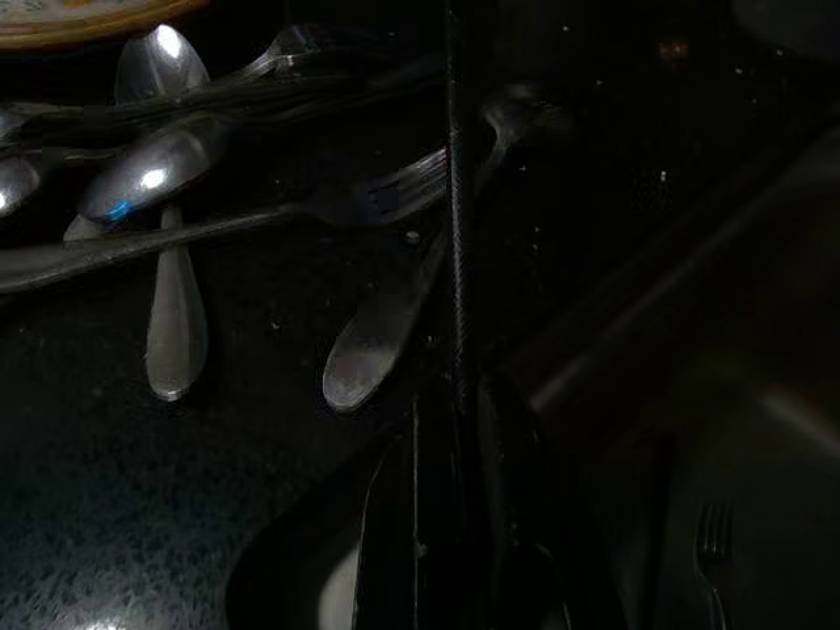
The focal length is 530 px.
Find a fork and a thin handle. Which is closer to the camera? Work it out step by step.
Fork: at (377, 202), depth: about 20.0 cm
Thin handle: at (176, 341), depth: about 15.9 cm
Comparison: 15.9 < 20.0
Closer to the camera: thin handle
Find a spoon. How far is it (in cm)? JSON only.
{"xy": [369, 348], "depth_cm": 16.4}
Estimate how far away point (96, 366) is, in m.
0.154
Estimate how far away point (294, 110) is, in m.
0.223
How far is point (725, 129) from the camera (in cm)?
23.9
